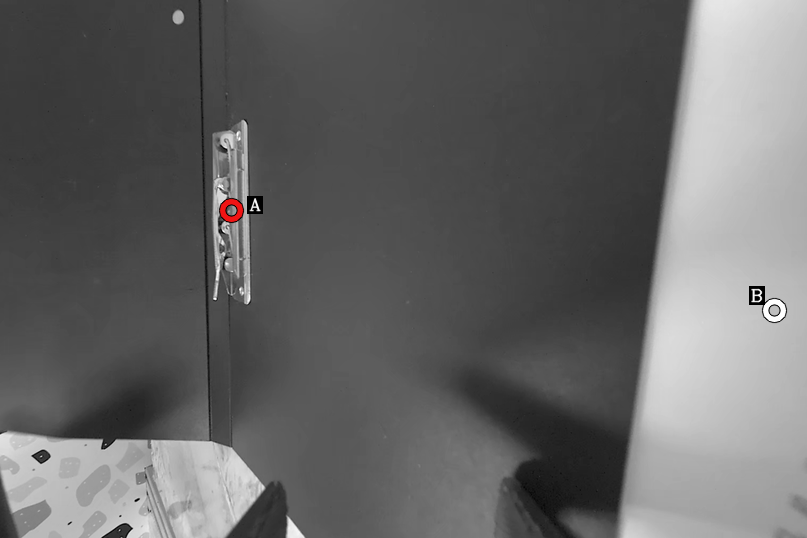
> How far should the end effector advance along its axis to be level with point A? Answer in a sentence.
The forward offset of point A from the gripper's fingertips along the approach axis is 15.1 cm.
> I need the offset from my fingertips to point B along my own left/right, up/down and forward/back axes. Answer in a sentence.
Expressed in the hand's own frame, the displacement to point B is 6.2 cm to the right, 6.0 cm up and 1.2 cm back.
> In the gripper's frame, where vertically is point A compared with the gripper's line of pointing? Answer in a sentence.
In the gripper frame, point A's up/down displacement from the approach line is 3.3 cm up.
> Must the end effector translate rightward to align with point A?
no
